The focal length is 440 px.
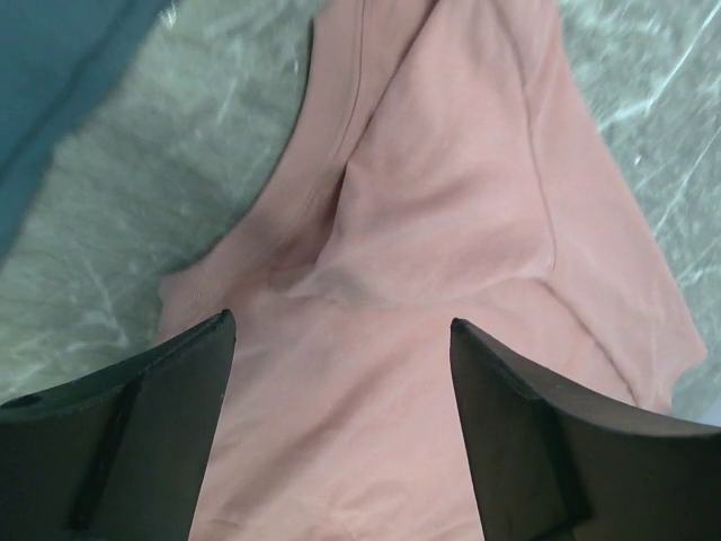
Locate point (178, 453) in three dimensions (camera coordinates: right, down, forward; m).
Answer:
(-0.044, 0.043, 0.106)

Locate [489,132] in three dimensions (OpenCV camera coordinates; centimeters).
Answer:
(7.5, -8.1, 25.2)

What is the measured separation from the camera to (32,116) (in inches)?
5.54

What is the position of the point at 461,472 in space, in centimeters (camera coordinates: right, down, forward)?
(9.5, 18.5, 40.6)

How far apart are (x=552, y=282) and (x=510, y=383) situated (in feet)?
0.926

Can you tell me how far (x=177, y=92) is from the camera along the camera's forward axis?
0.576 ft

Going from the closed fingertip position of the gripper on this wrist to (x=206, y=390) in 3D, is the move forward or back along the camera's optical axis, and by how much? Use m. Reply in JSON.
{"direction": "back", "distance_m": 0.025}

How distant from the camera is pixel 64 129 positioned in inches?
5.94

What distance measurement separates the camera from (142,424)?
89mm

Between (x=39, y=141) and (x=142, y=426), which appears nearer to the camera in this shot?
(x=142, y=426)

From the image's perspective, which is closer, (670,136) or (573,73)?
(573,73)

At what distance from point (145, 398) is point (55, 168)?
0.406ft

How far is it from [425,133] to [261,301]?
4.88 inches

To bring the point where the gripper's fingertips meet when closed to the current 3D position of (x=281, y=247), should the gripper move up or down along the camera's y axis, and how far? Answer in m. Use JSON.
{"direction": "up", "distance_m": 0.031}

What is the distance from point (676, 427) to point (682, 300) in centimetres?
53.8

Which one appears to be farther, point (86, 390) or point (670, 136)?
point (670, 136)

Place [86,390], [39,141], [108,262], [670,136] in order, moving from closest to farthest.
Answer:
1. [86,390]
2. [39,141]
3. [108,262]
4. [670,136]

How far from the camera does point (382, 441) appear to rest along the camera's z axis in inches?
12.96

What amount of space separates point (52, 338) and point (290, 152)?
0.133m

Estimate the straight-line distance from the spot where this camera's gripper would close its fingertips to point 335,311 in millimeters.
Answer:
109

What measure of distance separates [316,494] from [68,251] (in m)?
0.234

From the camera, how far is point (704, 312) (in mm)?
544

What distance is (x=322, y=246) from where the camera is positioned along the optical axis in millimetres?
236

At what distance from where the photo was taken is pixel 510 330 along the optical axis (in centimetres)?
35.0

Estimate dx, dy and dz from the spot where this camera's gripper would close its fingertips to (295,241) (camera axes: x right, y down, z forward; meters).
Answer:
(-0.027, -0.034, 0.078)

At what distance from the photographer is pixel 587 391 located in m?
0.084

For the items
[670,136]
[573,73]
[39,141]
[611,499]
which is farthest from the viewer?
[670,136]
